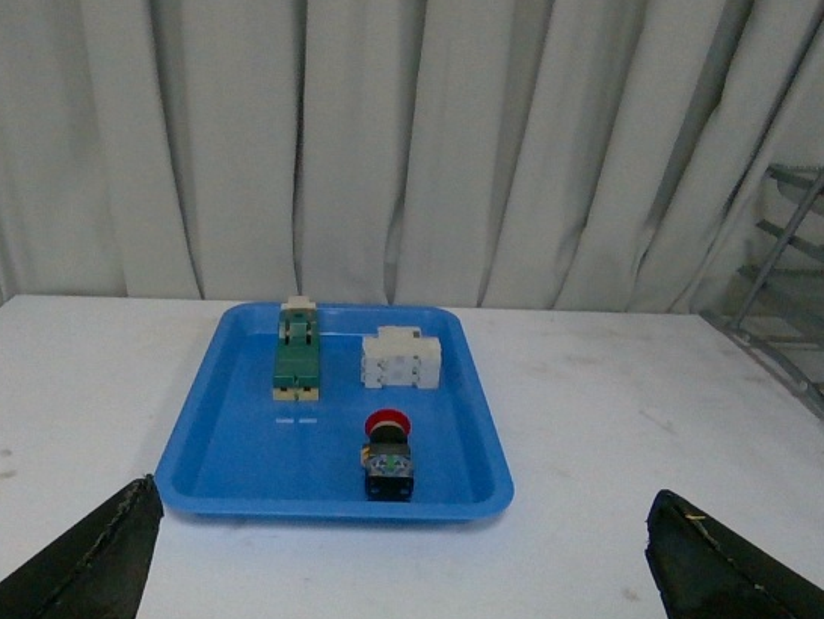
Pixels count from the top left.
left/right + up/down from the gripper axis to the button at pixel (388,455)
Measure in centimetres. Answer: right by 2.8 cm, down by 22.8 cm
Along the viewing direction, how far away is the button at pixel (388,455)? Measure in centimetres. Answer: 46.5 cm
